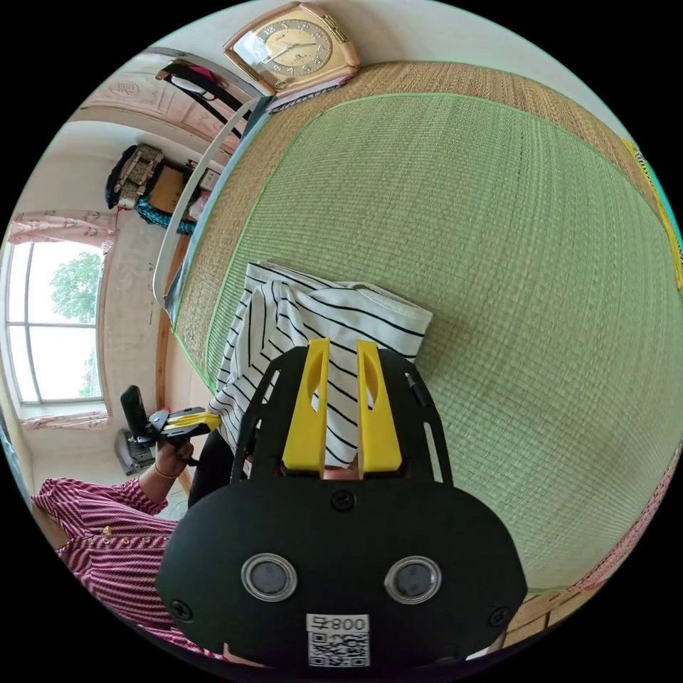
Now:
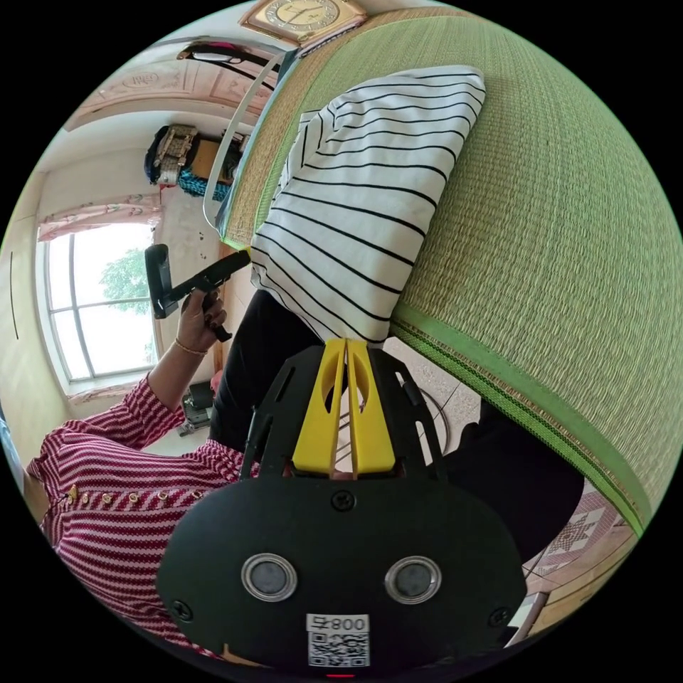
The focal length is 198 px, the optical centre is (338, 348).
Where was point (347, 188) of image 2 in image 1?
hidden
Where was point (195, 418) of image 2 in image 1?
[139, 457]
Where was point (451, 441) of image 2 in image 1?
hidden
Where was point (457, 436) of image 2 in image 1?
hidden
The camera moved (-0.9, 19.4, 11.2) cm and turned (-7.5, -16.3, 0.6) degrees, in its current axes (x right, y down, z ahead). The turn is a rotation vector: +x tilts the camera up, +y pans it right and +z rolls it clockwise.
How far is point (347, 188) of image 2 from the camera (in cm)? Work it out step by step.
Same point in image 1: hidden, so can't triangulate
Depth by eye: about 13.6 cm
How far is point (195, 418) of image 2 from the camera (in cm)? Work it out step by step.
Same point in image 1: (139, 457)
Lens distortion: too large to triangulate
Depth by eye: about 223.5 cm
